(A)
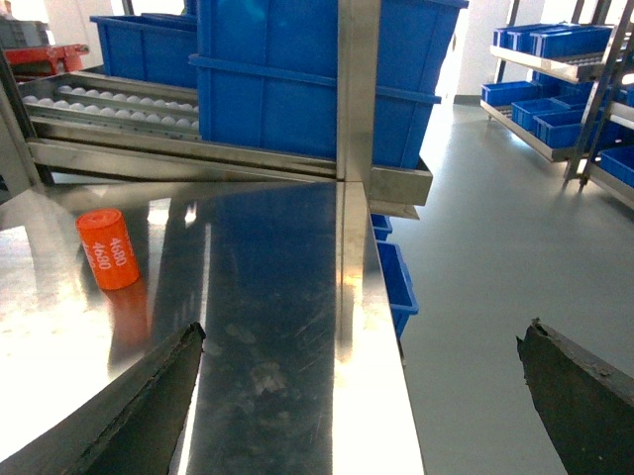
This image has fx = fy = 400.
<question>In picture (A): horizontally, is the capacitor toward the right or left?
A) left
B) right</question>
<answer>A</answer>
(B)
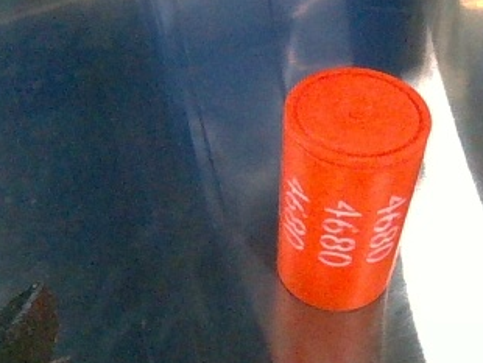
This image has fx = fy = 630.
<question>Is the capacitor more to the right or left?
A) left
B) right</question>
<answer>B</answer>
